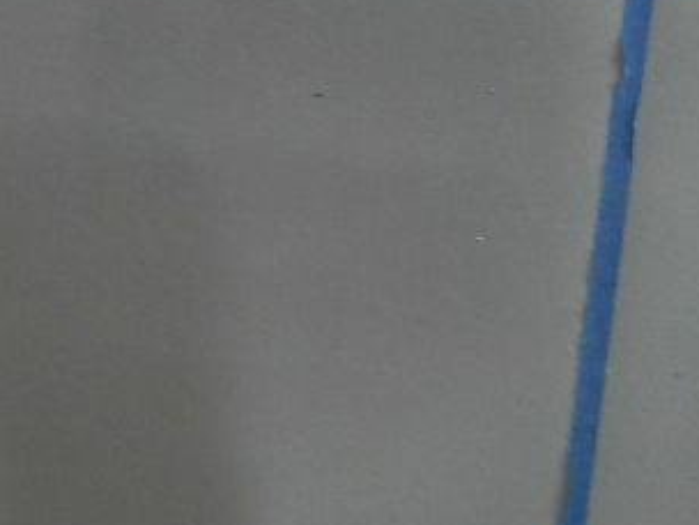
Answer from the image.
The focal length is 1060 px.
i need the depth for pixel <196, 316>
Approximately 0.390 meters.

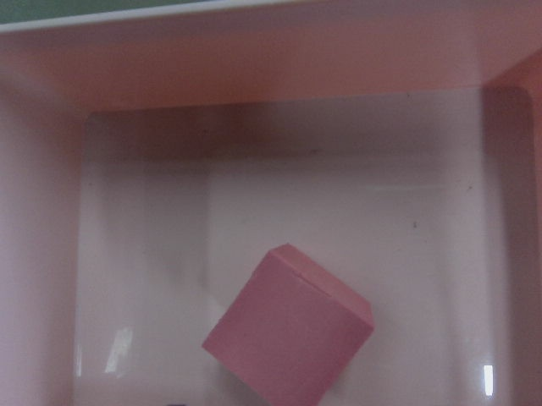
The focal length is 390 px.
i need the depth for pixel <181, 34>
Approximately 0.190 meters.

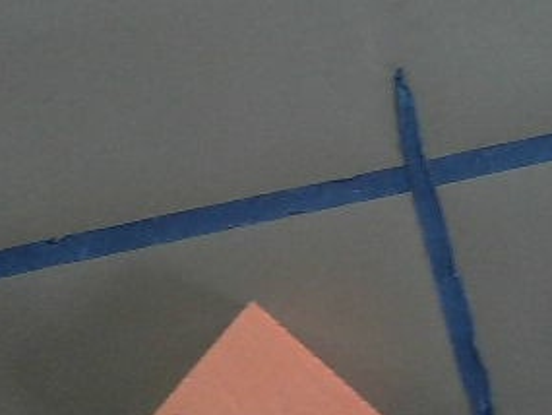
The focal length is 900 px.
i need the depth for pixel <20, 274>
Approximately 0.319 meters.

